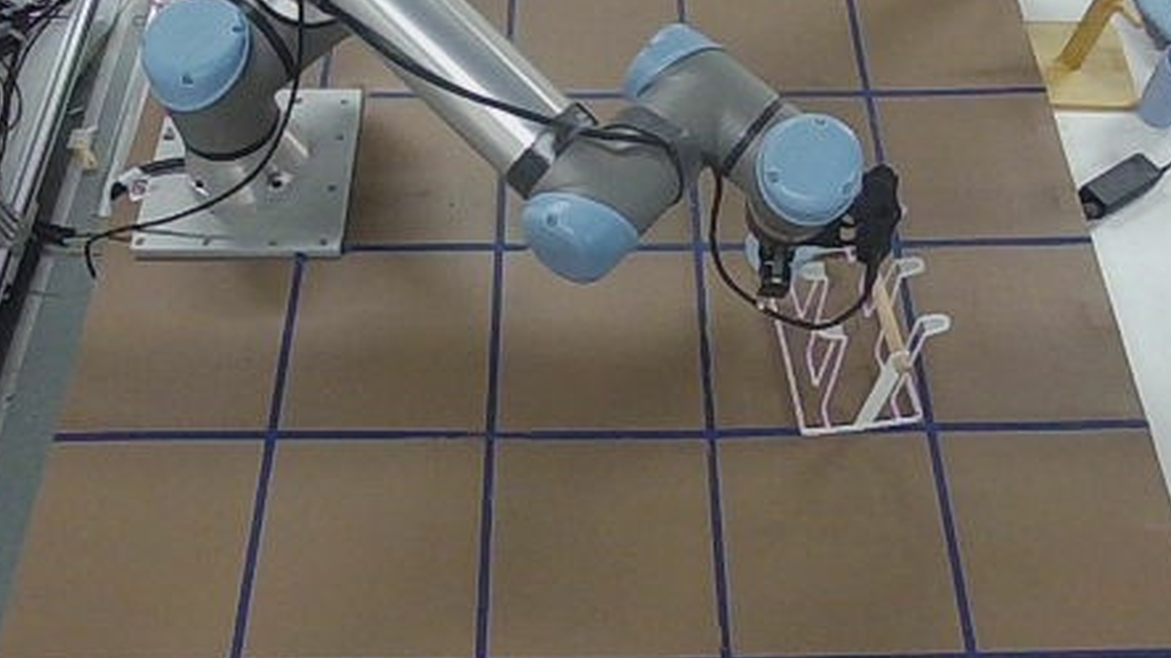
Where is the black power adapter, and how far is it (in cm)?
(1132, 175), 129.7 cm
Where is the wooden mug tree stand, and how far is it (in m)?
(1093, 56), 1.395 m
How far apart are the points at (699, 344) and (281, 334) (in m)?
0.481
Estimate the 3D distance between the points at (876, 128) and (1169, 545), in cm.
58.5
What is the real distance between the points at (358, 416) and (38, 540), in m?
0.344
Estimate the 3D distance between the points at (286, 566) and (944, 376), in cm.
73.6
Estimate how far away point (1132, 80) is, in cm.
139.1
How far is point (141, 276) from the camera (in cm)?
116.3
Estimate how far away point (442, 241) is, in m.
1.189
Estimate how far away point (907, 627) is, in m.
0.957
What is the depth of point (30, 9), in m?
2.269
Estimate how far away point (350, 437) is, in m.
1.062
